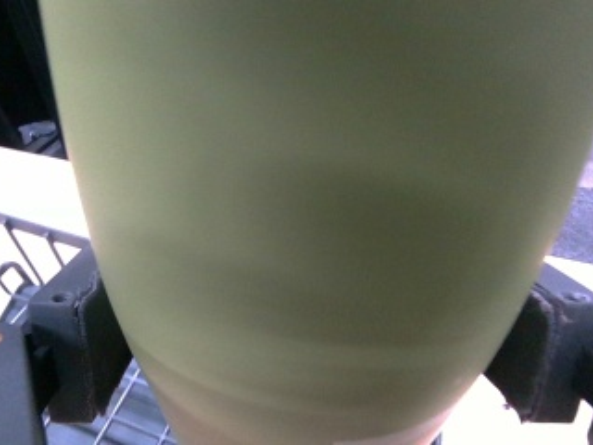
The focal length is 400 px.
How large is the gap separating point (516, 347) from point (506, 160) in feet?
0.163

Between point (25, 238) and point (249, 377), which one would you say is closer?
point (249, 377)

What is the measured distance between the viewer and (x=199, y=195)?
44 mm

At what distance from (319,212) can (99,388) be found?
5.7cm

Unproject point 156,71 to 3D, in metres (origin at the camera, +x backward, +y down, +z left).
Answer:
(-0.038, -0.015, 0.014)

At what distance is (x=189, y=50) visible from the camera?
0.037m

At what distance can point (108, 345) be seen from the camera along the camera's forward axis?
73mm

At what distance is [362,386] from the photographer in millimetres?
61

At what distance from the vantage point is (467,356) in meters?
0.064

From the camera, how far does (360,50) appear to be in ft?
0.117

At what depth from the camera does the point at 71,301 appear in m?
0.064

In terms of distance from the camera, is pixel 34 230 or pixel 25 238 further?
pixel 25 238

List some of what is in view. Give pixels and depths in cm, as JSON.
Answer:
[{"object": "bottle", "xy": [332, 206], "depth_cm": 4.4}]

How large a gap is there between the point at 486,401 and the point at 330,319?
9.18 inches

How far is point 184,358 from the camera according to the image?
0.061 metres

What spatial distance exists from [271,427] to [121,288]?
0.034 metres

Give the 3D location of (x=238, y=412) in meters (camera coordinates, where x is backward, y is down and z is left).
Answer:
(-0.066, 0.032, 0.010)

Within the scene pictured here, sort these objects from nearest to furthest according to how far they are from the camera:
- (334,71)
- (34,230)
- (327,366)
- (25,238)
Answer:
(334,71), (327,366), (34,230), (25,238)
